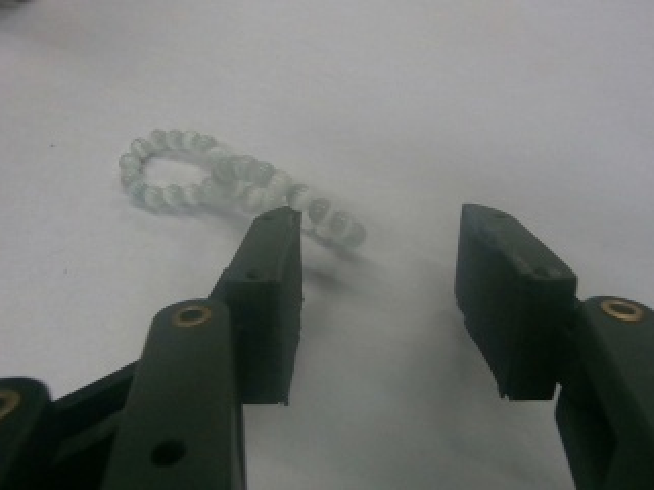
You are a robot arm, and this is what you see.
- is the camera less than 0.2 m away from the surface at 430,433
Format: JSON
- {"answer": true}
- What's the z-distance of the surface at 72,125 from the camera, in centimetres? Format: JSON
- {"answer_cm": 14.9}
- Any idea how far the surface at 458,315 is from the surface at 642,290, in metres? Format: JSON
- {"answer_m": 0.051}
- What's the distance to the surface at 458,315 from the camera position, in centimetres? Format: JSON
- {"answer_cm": 11.3}
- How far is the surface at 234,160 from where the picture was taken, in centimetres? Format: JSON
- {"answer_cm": 13.7}
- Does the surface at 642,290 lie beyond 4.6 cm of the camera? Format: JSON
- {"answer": true}
